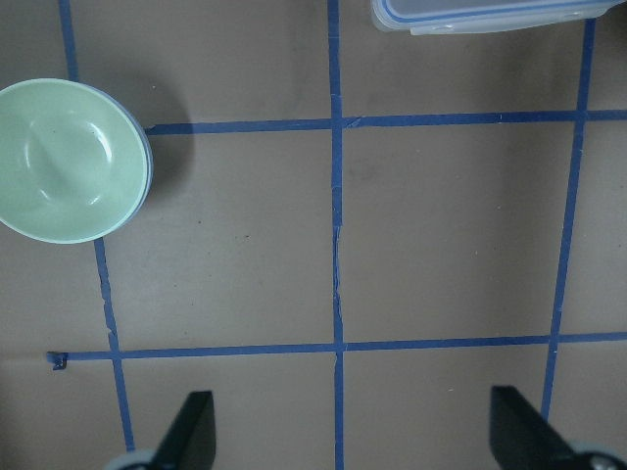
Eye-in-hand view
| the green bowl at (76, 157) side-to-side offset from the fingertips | 240 mm to the left. |
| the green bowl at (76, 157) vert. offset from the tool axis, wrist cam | 101 mm up. |
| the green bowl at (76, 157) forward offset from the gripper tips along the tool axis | 285 mm. |
